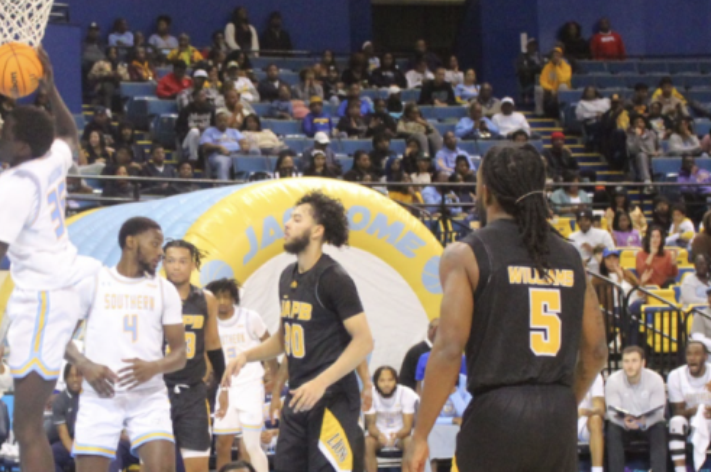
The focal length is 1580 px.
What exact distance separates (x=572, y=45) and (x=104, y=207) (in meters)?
12.3

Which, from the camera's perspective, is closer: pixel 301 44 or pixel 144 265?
pixel 144 265

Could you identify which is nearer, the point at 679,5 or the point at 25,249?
the point at 25,249

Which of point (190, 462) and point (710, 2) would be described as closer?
point (190, 462)

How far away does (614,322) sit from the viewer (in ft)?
57.9

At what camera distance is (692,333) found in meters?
17.6

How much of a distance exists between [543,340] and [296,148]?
17839mm

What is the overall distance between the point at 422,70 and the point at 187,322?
17945 mm

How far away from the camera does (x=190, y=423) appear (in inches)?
343

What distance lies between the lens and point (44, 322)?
7608mm

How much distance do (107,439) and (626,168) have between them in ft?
56.8

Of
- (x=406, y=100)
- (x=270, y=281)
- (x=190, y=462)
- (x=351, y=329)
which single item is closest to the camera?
(x=351, y=329)

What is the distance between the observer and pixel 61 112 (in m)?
8.00

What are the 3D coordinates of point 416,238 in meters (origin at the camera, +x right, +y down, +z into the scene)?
(0.61, 0.03, 16.25)

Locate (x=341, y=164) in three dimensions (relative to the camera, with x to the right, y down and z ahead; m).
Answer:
(-0.22, -1.01, 22.54)

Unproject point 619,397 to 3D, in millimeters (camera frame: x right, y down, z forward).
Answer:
(2441, 1508, 14907)

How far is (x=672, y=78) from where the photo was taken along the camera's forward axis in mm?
27258

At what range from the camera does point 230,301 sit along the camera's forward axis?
10.4 meters

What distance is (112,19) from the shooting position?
26160 millimetres

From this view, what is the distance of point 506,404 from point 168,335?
3188 millimetres

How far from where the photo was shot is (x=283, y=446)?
23.8 feet

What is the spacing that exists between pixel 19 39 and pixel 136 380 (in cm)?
289

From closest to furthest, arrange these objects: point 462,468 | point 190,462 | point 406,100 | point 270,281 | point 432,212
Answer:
point 462,468 → point 190,462 → point 270,281 → point 432,212 → point 406,100
